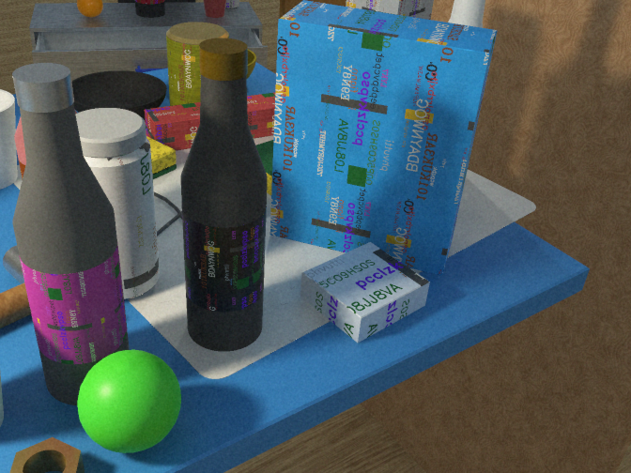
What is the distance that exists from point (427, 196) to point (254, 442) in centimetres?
25.4

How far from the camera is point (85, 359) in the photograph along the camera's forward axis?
18.20 inches

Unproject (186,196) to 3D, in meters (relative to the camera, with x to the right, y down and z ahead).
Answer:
(-0.088, -0.027, 0.474)

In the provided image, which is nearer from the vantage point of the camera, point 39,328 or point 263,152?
point 39,328

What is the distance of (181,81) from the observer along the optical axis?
829 mm

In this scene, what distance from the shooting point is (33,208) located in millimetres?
404

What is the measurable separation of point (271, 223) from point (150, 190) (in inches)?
5.98

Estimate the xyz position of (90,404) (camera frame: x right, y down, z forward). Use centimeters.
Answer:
(-13.7, 10.2, 42.2)

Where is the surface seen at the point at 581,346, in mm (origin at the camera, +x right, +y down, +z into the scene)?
(397, 164, 1042)

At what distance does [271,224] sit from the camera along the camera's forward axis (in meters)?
0.67

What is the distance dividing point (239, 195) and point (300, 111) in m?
0.16

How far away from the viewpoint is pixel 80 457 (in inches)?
16.84

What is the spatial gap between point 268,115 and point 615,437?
27.54 inches

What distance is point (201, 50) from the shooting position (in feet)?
1.40

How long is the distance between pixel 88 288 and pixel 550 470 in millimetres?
979

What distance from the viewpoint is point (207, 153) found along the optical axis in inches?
17.93

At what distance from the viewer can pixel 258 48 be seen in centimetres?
196.9

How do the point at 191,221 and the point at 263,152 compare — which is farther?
the point at 263,152

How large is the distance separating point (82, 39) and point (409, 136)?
1754 millimetres

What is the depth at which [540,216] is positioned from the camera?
3.402 feet
